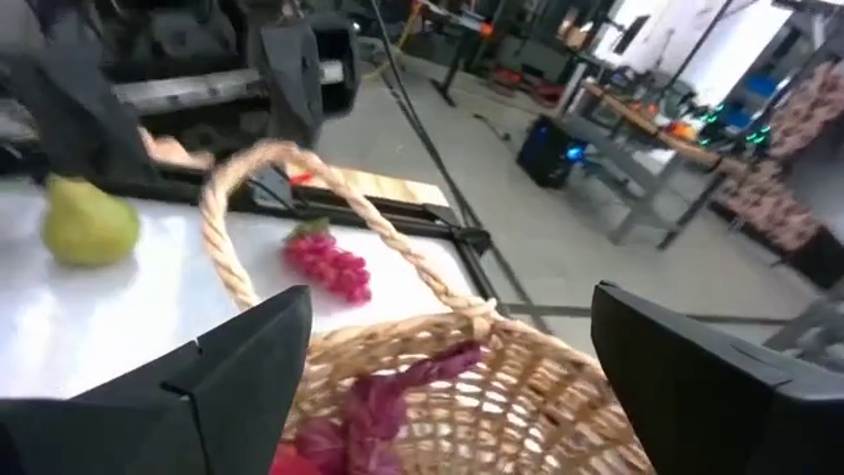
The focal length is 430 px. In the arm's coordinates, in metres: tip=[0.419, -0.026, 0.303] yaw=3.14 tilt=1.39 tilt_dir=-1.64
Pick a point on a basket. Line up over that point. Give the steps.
Basket: at (525, 385)
Where the gripper would land: below the picture
Offset right in the picture ≈ 0.138 m
Offset up in the picture ≈ 0.135 m
Picture right, in the arm's axes = (cos(yaw), sin(yaw)) = (cos(3.14), sin(3.14)) = (-1.000, 0.002)
Picture up, in the arm's axes = (-sin(yaw), cos(yaw)) = (-0.002, -1.000)
Move = offset right × picture right + offset up × picture up = 0.138 × (-1.000, 0.002) + 0.135 × (-0.002, -1.000) = (-0.138, -0.135) m
Target = tip + move = (0.419, -0.026) + (-0.138, -0.135) = (0.281, -0.161) m
Distance to move = √((-0.138)² + (-0.135)²) = 0.193 m
Lined up before the move (within 0.02 m)? 0.193 ≥ 0.02, so no
